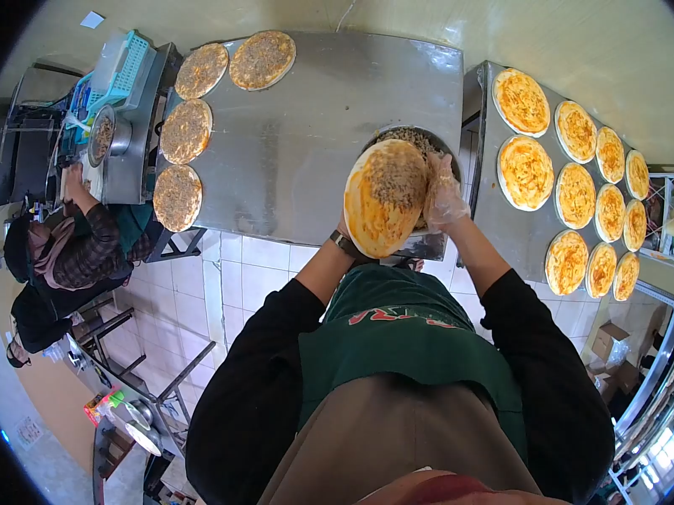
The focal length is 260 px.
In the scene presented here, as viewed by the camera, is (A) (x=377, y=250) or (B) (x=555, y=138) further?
(B) (x=555, y=138)

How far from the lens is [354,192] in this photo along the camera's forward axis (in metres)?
0.37

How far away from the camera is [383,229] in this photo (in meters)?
0.42

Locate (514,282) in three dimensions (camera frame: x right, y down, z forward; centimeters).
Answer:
(28.5, 5.0, 34.5)

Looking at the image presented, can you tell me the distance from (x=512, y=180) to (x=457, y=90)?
0.27 meters

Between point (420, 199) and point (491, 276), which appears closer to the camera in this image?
point (491, 276)

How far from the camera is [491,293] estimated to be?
0.36 m

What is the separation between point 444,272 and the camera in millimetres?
1285

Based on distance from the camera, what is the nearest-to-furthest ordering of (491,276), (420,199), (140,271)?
(491,276), (420,199), (140,271)

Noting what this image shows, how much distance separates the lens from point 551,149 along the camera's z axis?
1.637ft

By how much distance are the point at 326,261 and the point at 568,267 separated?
2.302 feet

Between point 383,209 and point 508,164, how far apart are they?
38.4 centimetres

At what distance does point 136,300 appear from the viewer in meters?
1.67

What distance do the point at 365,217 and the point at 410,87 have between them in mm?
408

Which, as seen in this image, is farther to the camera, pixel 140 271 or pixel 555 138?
pixel 140 271

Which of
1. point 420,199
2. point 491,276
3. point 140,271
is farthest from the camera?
point 140,271

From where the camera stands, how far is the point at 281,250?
128.6 centimetres

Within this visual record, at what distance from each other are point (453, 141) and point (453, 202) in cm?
26.3

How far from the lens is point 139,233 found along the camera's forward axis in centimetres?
83.2

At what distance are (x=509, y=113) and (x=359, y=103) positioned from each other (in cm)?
39.0

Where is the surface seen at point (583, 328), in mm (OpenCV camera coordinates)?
(1893, 608, 1242)

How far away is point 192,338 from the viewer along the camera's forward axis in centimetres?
167.4

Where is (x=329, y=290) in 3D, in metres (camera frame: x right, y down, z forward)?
(-0.012, 0.062, 0.418)
